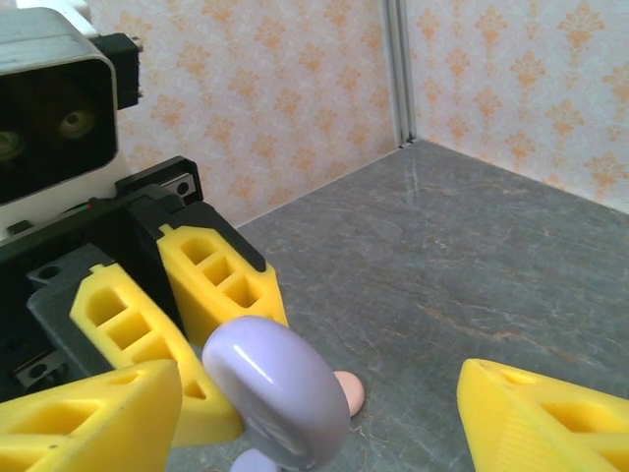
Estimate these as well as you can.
### quick check: the surface at <66, 230> or the surface at <145, 142> closer to cam?
The surface at <66, 230>.

### Is the distance from the camera to the surface at <158, 34> smaller than the distance from the camera to the surface at <487, 261>? (yes/no)
No.

### Which one is closer up, the surface at <23, 226> or the surface at <42, 403>?
The surface at <42, 403>.

### The surface at <298, 178> to the surface at <66, 230>, how far (centimeters)? Roughly is fine.
Approximately 72 cm.

### The surface at <298, 178> — depth (centimeters)? Roughly is fine.
Approximately 83 cm.

